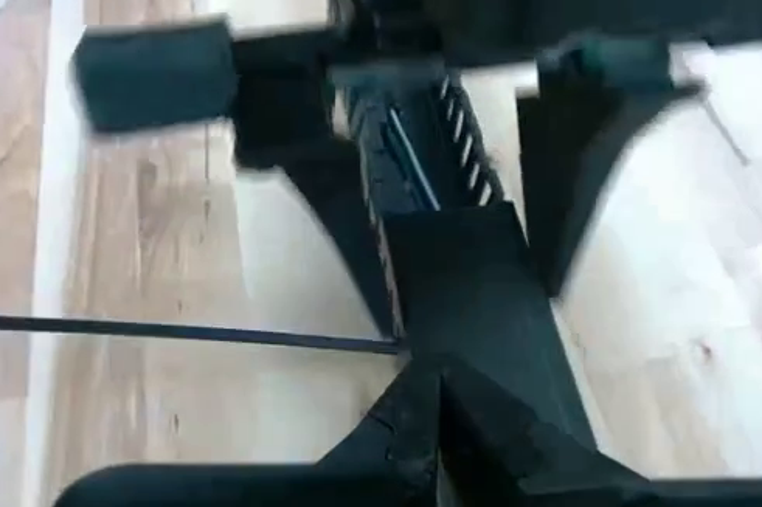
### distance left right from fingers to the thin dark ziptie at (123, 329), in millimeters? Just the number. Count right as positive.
-121

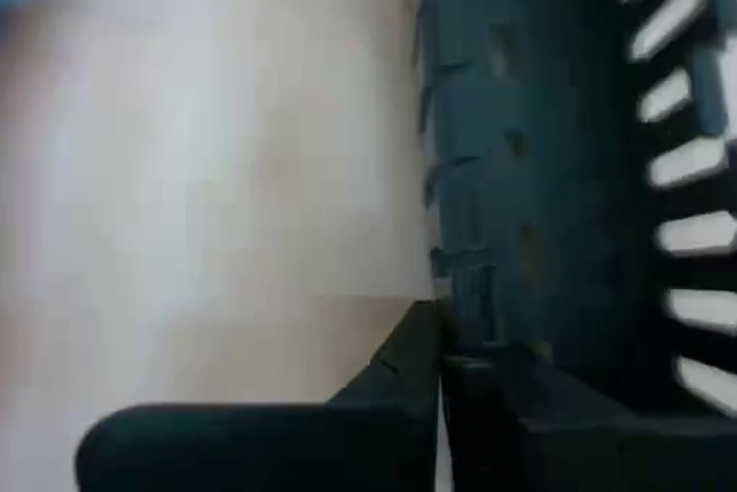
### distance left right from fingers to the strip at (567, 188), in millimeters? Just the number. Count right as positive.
32

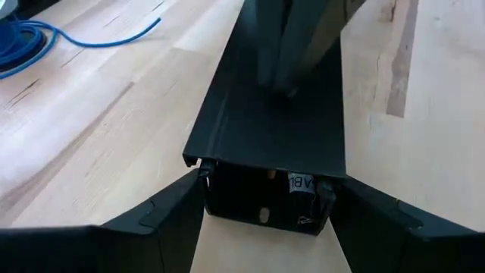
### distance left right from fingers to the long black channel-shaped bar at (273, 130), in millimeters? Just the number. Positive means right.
1

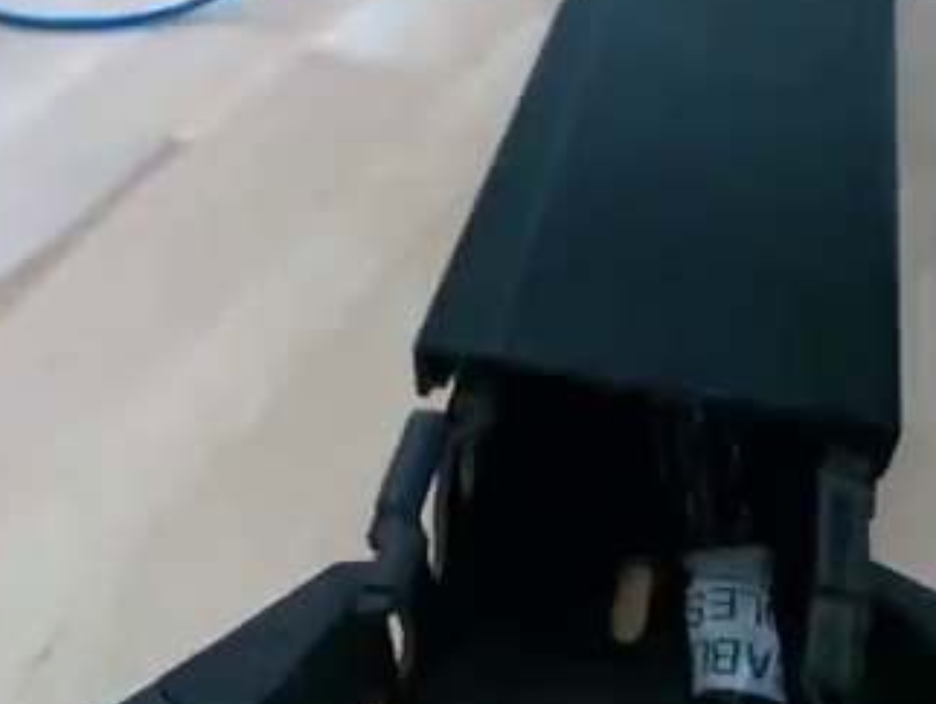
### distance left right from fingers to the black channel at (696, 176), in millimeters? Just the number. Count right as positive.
10

